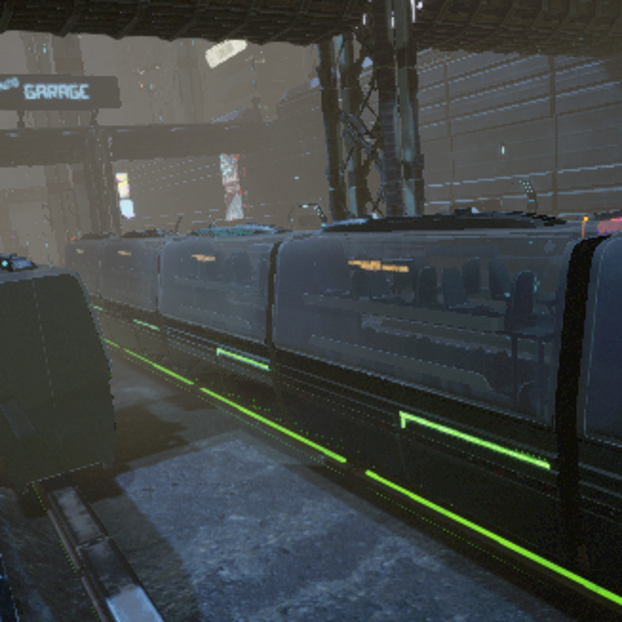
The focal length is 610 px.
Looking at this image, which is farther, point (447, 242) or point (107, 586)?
point (447, 242)

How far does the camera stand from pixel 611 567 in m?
8.91

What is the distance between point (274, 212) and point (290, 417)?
112 ft

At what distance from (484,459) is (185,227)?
187 ft

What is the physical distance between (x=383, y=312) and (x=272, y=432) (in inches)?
297

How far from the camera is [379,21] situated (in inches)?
639

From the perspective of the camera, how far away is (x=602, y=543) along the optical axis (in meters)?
8.87

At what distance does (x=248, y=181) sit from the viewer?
51232 mm

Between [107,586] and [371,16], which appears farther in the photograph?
[371,16]

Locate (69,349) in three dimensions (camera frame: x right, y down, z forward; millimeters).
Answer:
(-5684, 902, 13804)

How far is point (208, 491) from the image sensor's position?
15.0 m

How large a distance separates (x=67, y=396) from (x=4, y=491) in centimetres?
353

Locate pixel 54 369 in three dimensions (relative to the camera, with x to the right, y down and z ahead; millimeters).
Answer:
(-5985, 1379, 13651)

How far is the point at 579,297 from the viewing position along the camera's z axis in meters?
9.03

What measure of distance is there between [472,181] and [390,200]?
16.3m

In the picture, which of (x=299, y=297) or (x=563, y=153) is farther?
(x=563, y=153)

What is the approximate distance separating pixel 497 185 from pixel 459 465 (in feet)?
73.7

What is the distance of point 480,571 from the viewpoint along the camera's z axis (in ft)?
36.7

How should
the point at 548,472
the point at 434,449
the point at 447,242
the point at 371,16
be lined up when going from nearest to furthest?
the point at 548,472 → the point at 434,449 → the point at 371,16 → the point at 447,242

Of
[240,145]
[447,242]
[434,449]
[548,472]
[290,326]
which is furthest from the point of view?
[240,145]

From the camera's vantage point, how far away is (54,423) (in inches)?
542

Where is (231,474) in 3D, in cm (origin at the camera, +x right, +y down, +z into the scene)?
(-217, 434, 1592)

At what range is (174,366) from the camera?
2323cm
